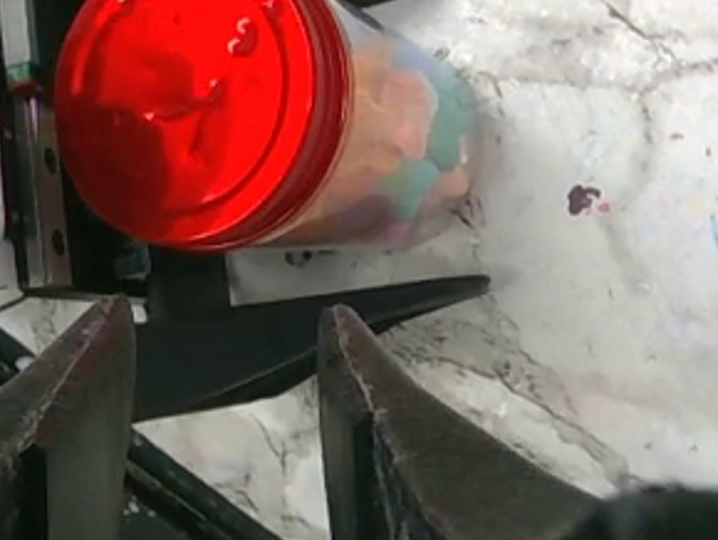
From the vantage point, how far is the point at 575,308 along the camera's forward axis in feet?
0.928

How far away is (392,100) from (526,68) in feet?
0.279

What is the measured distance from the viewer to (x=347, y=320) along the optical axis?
143 millimetres

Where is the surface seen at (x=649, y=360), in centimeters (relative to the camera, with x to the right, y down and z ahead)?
(7.9, 2.4, 27.6)

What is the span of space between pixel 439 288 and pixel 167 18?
113mm

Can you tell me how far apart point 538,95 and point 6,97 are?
150 mm

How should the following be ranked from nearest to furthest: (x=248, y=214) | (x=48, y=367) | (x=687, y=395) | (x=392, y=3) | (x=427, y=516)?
(x=427, y=516)
(x=48, y=367)
(x=248, y=214)
(x=687, y=395)
(x=392, y=3)

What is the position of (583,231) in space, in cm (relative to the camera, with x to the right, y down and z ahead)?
(6.3, -1.1, 28.2)

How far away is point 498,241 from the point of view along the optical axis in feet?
0.953

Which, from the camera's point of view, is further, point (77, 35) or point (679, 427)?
point (679, 427)

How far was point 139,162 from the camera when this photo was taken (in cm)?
19.5

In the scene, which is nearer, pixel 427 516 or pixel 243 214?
pixel 427 516

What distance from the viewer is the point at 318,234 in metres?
0.217

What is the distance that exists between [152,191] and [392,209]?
2.62 inches

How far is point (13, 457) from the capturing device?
0.296 ft

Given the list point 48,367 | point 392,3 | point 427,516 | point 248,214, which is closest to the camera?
point 427,516

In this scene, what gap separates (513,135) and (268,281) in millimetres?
92

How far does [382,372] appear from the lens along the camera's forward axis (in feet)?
0.394

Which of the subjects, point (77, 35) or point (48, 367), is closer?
point (48, 367)

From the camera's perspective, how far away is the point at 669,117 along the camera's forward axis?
0.893 ft

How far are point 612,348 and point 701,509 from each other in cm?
24.9

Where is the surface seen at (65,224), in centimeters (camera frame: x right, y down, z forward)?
(-7.0, -1.1, 22.5)

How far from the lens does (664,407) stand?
275 mm
